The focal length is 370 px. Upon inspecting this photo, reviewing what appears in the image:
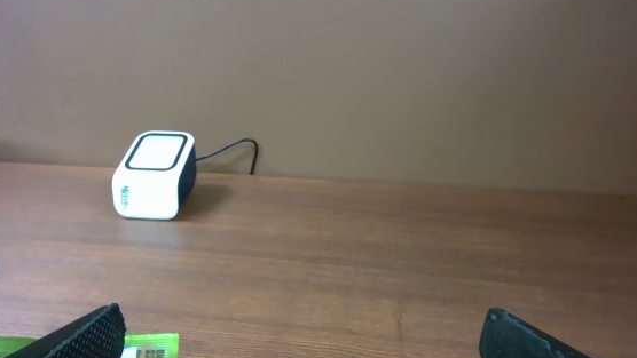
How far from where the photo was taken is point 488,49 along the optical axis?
21.45 inches

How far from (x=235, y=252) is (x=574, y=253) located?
16.06 inches

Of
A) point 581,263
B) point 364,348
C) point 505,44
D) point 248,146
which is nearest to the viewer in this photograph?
point 364,348

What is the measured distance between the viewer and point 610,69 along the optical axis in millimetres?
548

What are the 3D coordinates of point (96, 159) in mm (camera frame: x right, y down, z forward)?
(-395, -35, 643)

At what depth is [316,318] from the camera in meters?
0.342

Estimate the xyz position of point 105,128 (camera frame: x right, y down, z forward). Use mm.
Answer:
(-364, -86, 620)

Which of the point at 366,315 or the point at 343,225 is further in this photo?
the point at 343,225

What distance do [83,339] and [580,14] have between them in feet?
2.155

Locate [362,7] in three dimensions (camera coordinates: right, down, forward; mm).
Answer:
(61, -241, 530)

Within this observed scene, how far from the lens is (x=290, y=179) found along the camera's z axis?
0.623m

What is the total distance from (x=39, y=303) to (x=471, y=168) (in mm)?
604

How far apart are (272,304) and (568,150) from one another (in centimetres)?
52.8

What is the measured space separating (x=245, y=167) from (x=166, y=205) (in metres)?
0.184

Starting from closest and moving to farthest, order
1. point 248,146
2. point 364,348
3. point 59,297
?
point 364,348
point 59,297
point 248,146

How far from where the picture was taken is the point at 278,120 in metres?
0.601

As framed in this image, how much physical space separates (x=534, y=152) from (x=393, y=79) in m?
0.257

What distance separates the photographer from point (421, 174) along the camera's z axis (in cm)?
62.8

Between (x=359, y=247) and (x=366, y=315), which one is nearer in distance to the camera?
(x=366, y=315)

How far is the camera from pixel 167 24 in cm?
55.0

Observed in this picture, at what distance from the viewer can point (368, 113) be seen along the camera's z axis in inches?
23.23

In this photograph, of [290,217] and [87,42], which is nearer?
[290,217]

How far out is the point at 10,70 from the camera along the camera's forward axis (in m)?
0.585
